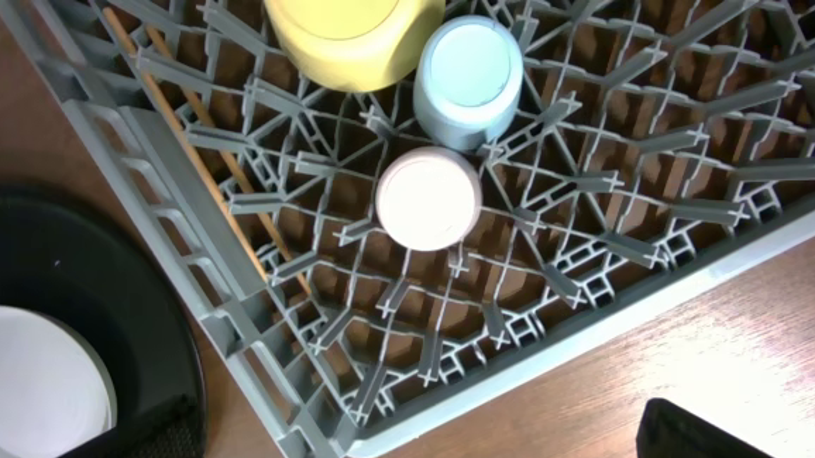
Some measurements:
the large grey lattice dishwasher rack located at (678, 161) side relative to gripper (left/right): right
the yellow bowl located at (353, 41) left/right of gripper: left
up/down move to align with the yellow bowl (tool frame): up by 2.9 in
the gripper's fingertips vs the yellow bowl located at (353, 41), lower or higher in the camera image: lower
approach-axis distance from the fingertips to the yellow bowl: 8.8 in
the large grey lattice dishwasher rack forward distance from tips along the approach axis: 10.8 in
